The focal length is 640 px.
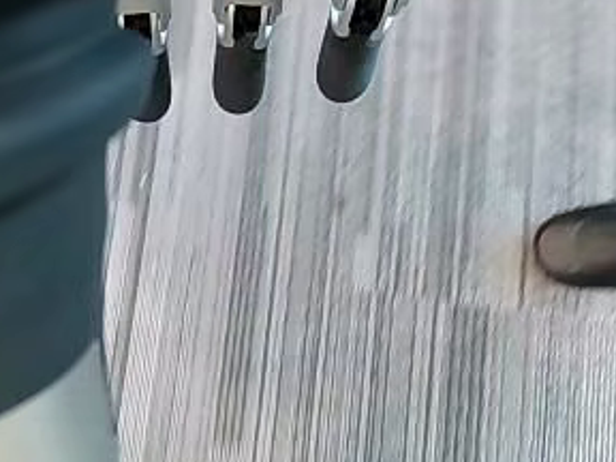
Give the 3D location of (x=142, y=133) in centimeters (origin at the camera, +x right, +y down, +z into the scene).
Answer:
(-16.5, -9.6, 62.8)

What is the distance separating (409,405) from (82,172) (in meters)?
0.546

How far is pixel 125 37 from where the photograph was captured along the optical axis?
0.198ft

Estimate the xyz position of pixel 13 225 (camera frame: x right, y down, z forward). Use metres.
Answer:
(-0.027, 0.000, 0.056)

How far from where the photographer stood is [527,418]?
566 mm

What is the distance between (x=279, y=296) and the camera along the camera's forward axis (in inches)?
23.51

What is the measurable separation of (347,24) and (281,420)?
19.15 inches

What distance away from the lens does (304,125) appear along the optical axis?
0.600 m

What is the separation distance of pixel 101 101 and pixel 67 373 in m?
0.030

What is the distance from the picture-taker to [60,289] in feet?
0.207

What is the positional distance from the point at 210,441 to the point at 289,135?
0.938 feet

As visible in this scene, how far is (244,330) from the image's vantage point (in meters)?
0.601

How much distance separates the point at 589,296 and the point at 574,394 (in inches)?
3.00

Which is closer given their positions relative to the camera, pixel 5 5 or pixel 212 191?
pixel 5 5

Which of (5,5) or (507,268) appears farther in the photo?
(507,268)

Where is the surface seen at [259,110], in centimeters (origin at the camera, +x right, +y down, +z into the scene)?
(-4.5, -11.3, 60.7)

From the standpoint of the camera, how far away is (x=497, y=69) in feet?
1.894

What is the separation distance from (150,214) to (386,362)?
25.1 centimetres

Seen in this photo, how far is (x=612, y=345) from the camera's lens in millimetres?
558

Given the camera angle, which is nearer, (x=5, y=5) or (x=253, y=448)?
(x=5, y=5)

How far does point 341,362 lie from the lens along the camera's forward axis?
1.925 ft
